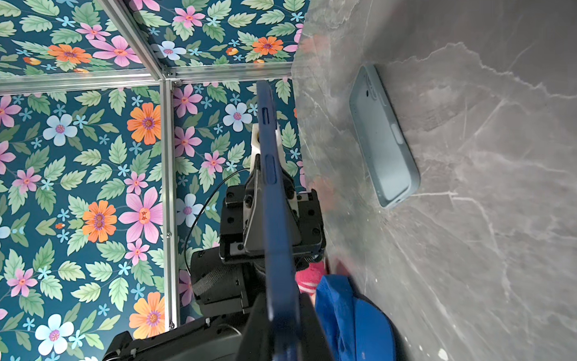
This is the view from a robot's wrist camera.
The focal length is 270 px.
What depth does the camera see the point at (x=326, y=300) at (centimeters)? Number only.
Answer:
54.8
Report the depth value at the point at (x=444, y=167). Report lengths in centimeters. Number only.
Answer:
22.2
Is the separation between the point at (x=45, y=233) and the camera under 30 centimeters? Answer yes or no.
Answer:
no
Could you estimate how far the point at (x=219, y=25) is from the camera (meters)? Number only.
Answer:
0.612
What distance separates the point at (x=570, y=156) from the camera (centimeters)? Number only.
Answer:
13.5
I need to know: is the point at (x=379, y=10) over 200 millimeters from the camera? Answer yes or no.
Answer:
yes
